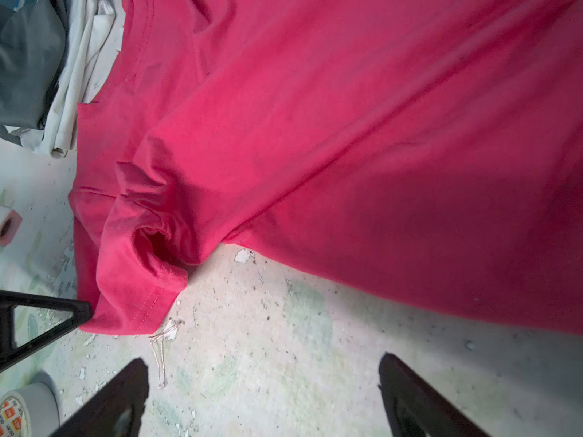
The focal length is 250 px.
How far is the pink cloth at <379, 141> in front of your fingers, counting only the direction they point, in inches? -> 4.0
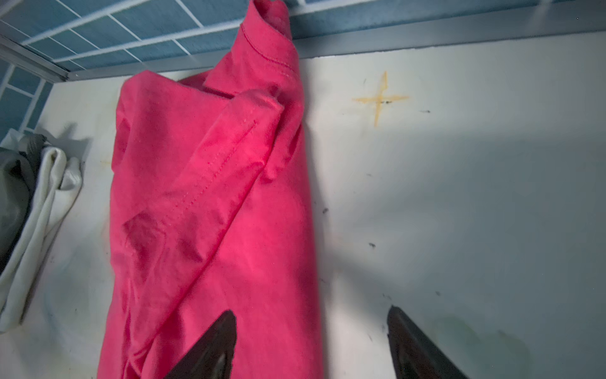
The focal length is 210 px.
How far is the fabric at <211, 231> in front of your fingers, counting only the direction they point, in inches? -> 2.4
